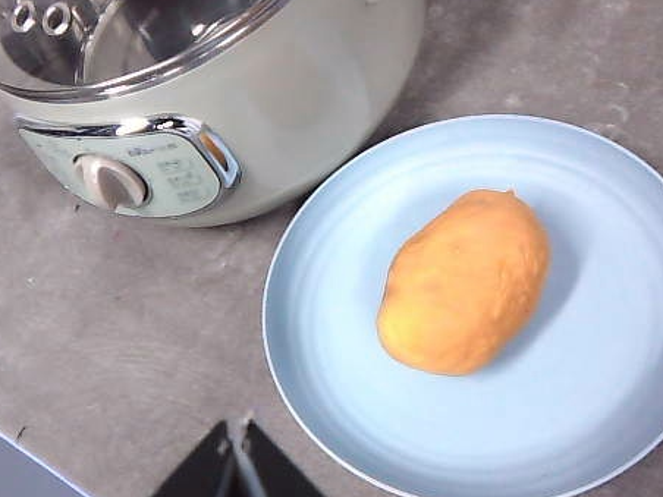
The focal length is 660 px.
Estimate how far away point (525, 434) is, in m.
0.298
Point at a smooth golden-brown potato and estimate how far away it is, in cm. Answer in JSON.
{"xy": [464, 286], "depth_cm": 27.9}
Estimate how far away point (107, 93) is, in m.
0.298
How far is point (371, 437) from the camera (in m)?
0.320
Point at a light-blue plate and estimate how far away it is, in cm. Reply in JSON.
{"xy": [591, 386], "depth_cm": 29.6}
